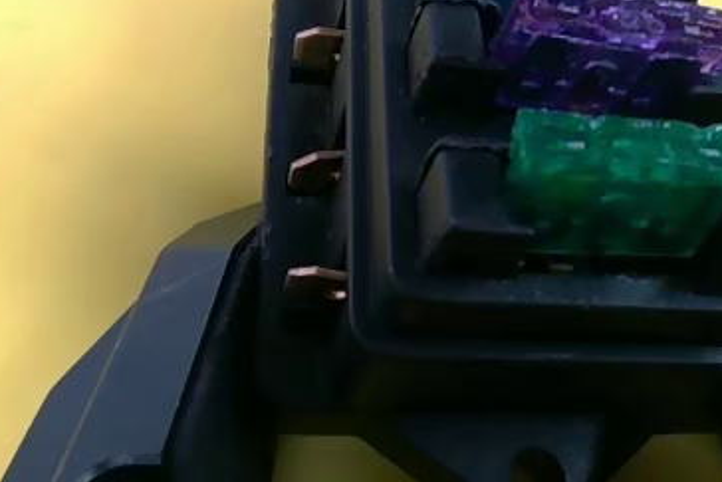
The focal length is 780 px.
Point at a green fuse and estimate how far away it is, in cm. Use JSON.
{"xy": [605, 183], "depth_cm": 6.1}
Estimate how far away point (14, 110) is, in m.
0.103
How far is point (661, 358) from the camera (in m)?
0.067
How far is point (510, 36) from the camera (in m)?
0.069
